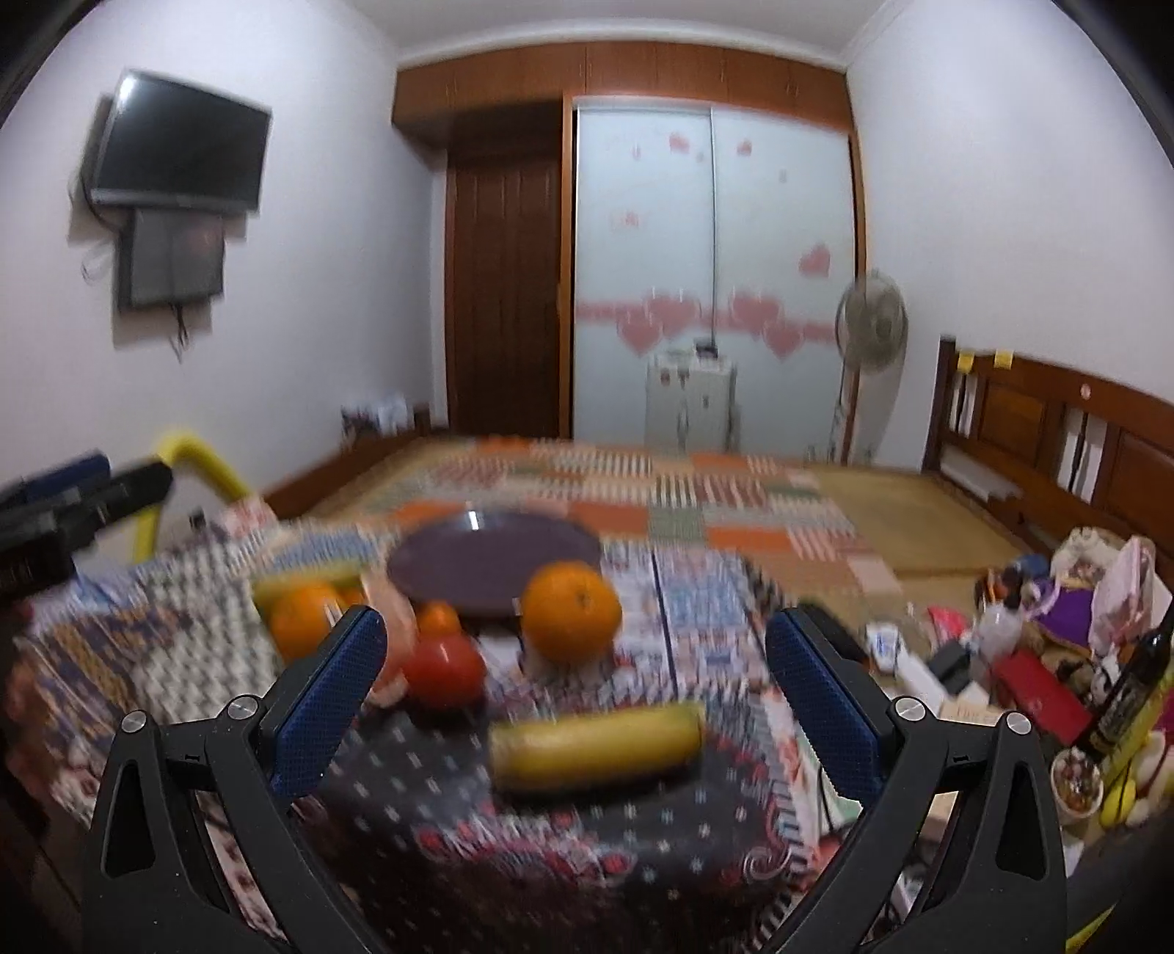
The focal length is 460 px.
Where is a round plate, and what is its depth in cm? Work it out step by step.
Location: (475, 561)
Endpoints: (387, 564), (599, 564)
Span in the image = 599 - 387 = 212 px
True span ≈ 18.6 cm
Depth = focal length * true span / span in the image = 460 * 18.6 / 212 = 40.4 cm
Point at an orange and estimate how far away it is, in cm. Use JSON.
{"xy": [572, 614], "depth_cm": 26.8}
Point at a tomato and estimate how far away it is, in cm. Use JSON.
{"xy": [446, 667], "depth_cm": 23.1}
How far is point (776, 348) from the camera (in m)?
2.02
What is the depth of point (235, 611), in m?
0.31
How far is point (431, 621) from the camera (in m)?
0.29
